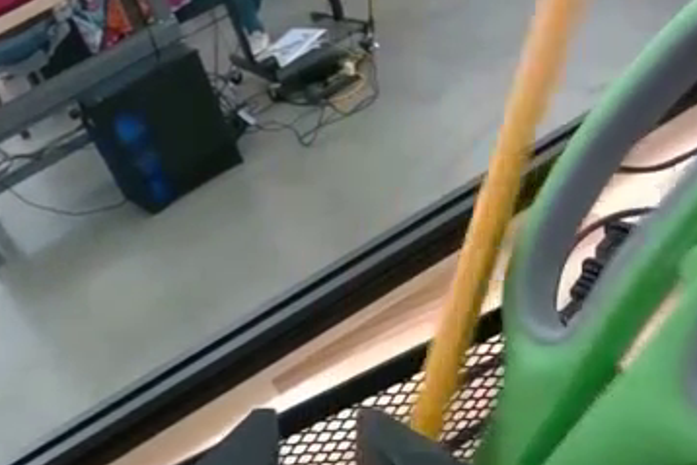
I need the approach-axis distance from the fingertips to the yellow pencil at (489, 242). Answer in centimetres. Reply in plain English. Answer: Along the gripper's pointing direction, the yellow pencil at (489, 242) lies ahead of the fingertips by 1.6 cm.
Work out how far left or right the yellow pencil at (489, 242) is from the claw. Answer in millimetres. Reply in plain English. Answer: For the fingers to line up with the yellow pencil at (489, 242), the hand should shift 31 mm to the right.
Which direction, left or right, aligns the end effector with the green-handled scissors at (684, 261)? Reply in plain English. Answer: To reach the green-handled scissors at (684, 261), the hand has to go right.
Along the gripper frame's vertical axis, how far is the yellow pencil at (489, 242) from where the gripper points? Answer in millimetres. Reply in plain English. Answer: The up/down offset of the yellow pencil at (489, 242) from the tool axis, in the end effector's frame, is 31 mm up.
